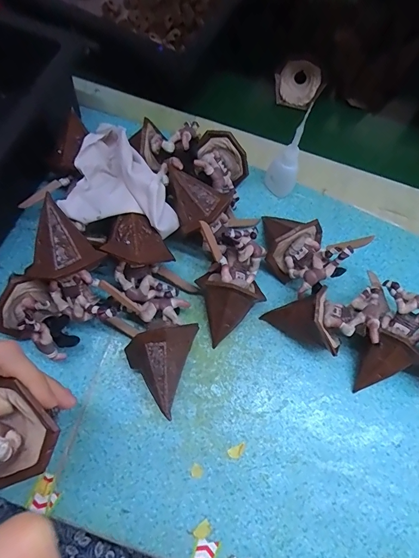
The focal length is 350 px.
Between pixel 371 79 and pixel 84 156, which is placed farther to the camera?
pixel 371 79

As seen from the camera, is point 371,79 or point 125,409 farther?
point 371,79

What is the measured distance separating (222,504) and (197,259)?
0.227 m

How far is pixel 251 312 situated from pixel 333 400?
0.113 metres

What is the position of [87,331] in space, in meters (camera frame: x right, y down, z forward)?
(-0.118, 0.051, 0.337)

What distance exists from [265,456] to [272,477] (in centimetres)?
1.7

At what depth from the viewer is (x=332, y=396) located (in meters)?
0.335

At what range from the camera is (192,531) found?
0.290 m

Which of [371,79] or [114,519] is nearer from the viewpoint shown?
[114,519]

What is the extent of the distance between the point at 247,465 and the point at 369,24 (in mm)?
535

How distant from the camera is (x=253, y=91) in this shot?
0.572 m

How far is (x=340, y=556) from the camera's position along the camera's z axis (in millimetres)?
291

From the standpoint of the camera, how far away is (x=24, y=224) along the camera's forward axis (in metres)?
0.366

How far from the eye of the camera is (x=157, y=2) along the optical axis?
48.9 cm

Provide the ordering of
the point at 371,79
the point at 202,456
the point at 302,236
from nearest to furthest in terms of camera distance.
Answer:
the point at 202,456, the point at 302,236, the point at 371,79

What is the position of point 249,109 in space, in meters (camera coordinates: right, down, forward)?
(0.069, -0.291, 0.600)

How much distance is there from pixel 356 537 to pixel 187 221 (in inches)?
12.34

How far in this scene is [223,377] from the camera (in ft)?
1.093

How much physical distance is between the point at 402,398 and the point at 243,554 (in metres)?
0.200

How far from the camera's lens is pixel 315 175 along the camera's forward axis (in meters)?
0.415

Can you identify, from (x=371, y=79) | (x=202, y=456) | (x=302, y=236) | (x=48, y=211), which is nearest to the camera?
(x=48, y=211)

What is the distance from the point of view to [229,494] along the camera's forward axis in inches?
11.85

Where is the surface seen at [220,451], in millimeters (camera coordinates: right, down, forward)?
(10, 154, 311)
